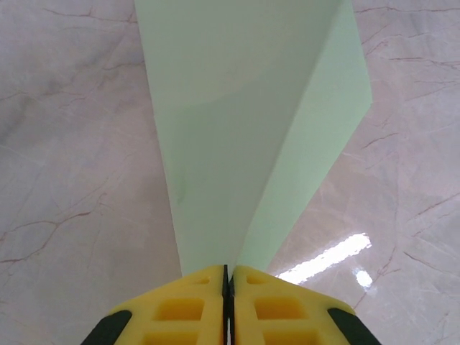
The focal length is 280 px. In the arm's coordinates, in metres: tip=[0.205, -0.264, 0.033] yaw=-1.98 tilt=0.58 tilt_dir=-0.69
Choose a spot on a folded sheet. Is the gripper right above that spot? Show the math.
Folded sheet: at (244, 129)
Where the gripper would land: (219, 267)
Offset right in the image ≈ 0.011 m
Offset up in the image ≈ 0.056 m
Image right, in the arm's axes = (cos(yaw), sin(yaw)) = (cos(-1.98), sin(-1.98)) = (-0.398, -0.917)
Image up, in the arm's axes = (-sin(yaw), cos(yaw)) = (0.917, -0.398)
Move = offset right * image right + offset up * image up = 0.011 * (-0.398, -0.917) + 0.056 * (0.917, -0.398) = (0.047, -0.032) m
New position = tip + move = (0.205, -0.264) + (0.047, -0.032) = (0.252, -0.296) m
Distance to move = sqrt(0.047^2 + (-0.032)^2) = 0.057 m
Lined up (within 0.02 m)? 0.057 >= 0.02, so no
